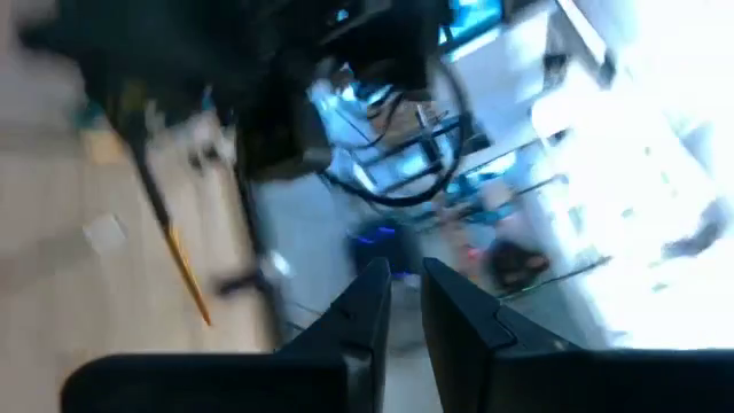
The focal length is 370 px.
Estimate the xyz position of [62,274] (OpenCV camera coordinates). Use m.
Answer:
(-0.289, 0.064, 0.339)

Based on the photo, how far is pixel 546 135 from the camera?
3552 mm

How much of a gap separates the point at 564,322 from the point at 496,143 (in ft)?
5.824

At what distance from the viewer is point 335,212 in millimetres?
3424

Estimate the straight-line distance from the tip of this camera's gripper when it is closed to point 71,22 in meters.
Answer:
0.146

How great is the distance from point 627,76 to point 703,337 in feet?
7.277

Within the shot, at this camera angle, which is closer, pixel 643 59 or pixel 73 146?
pixel 73 146

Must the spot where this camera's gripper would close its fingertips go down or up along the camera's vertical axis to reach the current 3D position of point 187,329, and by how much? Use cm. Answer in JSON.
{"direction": "down", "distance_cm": 12.9}

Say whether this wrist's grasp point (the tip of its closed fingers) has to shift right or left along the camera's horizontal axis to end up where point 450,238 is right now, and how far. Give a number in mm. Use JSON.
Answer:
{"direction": "right", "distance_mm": 724}

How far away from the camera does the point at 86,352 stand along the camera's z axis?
33.1 centimetres

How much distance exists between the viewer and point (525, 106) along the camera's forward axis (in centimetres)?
366.4

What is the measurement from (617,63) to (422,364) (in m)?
3.032

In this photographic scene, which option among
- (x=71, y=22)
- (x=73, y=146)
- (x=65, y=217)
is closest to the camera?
(x=71, y=22)

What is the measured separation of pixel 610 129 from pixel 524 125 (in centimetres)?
73.4

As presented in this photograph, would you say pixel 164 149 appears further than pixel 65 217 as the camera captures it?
Yes

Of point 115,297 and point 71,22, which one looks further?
point 115,297

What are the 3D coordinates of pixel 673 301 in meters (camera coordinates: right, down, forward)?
(2.487, 0.793, 3.047)

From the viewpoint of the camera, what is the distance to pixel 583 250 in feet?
10.890

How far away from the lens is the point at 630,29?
3.047 meters

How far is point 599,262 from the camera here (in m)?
3.267

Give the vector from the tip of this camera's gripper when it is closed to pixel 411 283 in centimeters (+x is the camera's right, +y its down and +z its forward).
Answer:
(29.3, 62.5, 295.2)

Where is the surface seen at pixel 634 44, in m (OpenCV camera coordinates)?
(2.157, -1.339, 3.039)

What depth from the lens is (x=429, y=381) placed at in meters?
2.999

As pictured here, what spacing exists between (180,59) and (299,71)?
0.068 meters

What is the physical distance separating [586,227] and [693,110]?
3.935ft

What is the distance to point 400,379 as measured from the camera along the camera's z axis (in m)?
3.011

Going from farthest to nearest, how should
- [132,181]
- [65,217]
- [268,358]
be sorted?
1. [132,181]
2. [65,217]
3. [268,358]
